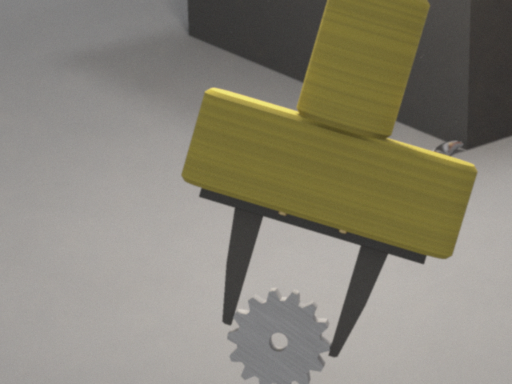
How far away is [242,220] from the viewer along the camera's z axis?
38.34 inches

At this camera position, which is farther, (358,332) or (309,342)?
(358,332)

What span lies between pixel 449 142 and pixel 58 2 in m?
0.58

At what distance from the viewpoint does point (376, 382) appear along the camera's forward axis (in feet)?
3.61

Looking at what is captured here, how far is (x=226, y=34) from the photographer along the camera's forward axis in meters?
1.69

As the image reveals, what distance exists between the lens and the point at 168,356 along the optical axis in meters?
1.14

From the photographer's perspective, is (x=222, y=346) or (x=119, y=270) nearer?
(x=222, y=346)

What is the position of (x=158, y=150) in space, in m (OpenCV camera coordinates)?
(-0.081, -0.035, 1.469)

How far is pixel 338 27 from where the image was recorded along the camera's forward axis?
0.94 m

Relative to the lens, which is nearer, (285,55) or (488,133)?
(488,133)

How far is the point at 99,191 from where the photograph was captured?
4.559 feet

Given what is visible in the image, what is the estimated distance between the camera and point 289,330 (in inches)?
38.32

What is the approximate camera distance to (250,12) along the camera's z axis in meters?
1.65

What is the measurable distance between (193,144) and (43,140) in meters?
0.55

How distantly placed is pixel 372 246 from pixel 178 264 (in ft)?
1.07

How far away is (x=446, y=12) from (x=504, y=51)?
5.9 cm

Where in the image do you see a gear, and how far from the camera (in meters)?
[285, 322], 0.973 meters

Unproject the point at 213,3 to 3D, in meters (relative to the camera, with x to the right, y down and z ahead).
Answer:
(-0.041, -0.181, 1.699)
